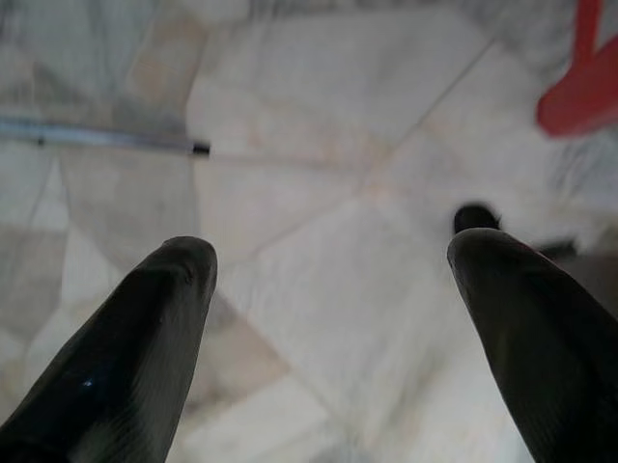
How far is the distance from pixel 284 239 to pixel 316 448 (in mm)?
395

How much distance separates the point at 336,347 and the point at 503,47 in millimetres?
557

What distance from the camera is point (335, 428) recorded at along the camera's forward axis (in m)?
0.712

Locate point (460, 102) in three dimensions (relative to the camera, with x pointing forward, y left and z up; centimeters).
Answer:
(61.0, -23.2, 20.6)

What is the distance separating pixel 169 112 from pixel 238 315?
1.351 feet

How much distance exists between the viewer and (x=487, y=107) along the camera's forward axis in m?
0.601

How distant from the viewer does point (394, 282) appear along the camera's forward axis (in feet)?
2.163

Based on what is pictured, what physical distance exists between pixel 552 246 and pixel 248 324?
21.05 inches

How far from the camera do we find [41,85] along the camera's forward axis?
0.849 m

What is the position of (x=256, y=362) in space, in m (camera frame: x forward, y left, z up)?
(0.742, 0.107, -0.246)

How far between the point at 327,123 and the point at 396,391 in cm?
47.5

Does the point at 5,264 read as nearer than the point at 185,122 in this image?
No

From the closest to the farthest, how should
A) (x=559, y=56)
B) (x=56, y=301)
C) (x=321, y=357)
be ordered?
(x=559, y=56) < (x=321, y=357) < (x=56, y=301)

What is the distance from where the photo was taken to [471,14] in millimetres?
592

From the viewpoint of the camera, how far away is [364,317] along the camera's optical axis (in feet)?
2.224

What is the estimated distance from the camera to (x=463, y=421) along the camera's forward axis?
2.133ft

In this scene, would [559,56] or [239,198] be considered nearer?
[559,56]

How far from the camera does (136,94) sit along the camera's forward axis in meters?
0.771

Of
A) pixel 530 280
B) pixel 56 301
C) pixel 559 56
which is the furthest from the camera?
pixel 56 301

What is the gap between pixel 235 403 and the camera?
76.5 cm

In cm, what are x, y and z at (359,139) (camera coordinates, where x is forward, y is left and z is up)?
(65.1, -7.9, 15.7)

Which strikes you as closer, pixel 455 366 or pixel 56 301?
pixel 455 366

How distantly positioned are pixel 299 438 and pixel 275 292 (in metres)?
0.282
